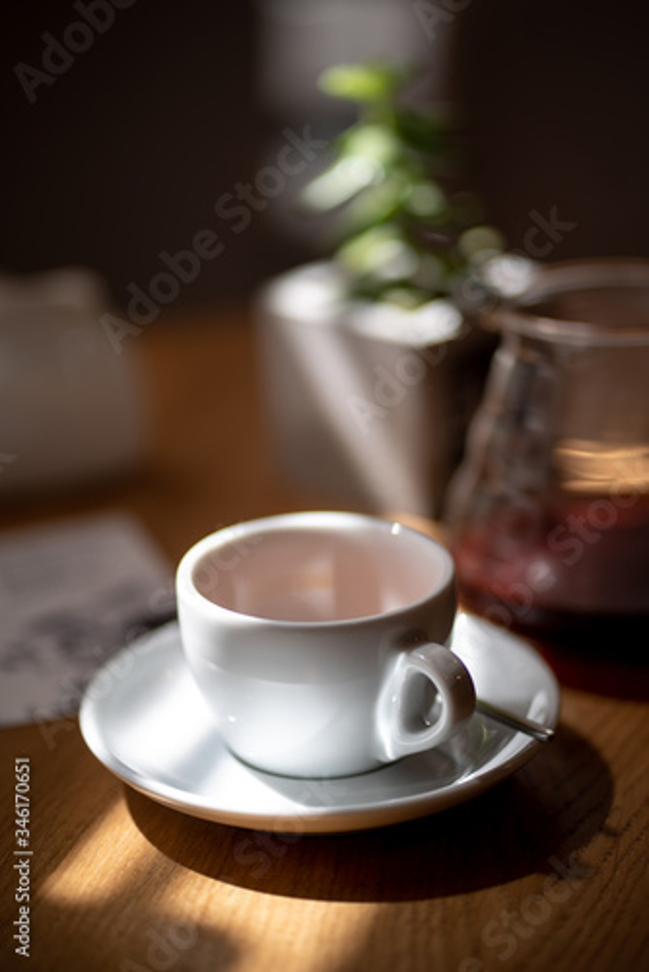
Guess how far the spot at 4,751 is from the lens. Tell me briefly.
Approximately 21 in.
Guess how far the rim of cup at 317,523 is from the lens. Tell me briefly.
Approximately 22 in.
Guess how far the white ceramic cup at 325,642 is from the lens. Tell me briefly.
Approximately 19 in.
